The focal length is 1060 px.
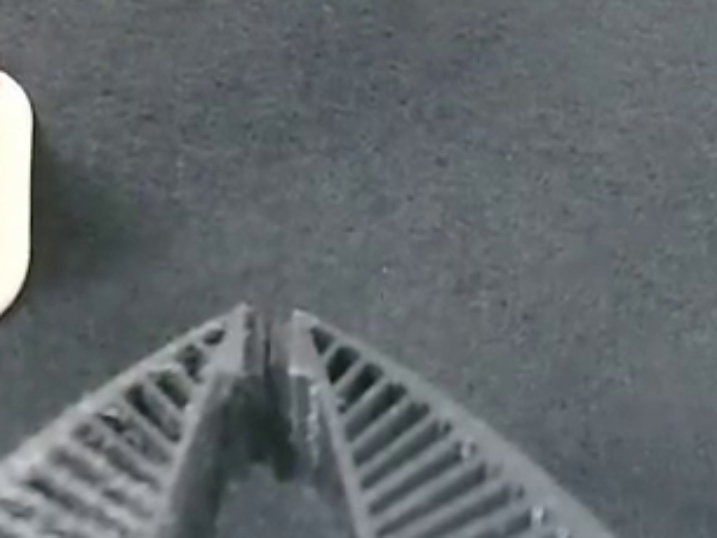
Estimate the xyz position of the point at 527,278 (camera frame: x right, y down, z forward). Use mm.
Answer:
(34, 2, 215)

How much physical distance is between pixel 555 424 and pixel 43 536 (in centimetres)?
12.3

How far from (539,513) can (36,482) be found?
0.046 metres

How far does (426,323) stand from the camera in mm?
210

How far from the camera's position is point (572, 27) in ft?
0.824

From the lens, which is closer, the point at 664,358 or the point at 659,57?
the point at 664,358

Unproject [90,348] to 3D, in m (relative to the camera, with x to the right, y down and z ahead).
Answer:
(-0.052, 0.015, 0.207)

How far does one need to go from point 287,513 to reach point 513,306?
0.194ft

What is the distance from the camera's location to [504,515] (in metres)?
0.099

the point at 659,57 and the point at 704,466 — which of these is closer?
the point at 704,466

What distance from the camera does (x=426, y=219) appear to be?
223 millimetres

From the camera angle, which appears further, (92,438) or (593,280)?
(593,280)

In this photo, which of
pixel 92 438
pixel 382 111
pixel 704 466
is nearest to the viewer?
pixel 92 438

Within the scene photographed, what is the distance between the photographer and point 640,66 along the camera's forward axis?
245mm

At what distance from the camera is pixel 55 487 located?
101 millimetres

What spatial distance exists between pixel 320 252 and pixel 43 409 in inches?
2.41

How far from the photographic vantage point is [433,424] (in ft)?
0.365

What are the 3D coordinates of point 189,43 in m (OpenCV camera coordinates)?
(-0.040, -0.053, 0.248)

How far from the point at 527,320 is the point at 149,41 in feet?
0.366

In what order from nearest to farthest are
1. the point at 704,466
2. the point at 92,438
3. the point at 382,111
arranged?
the point at 92,438
the point at 704,466
the point at 382,111

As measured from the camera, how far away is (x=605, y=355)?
0.679 feet

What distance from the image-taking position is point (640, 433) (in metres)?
0.199
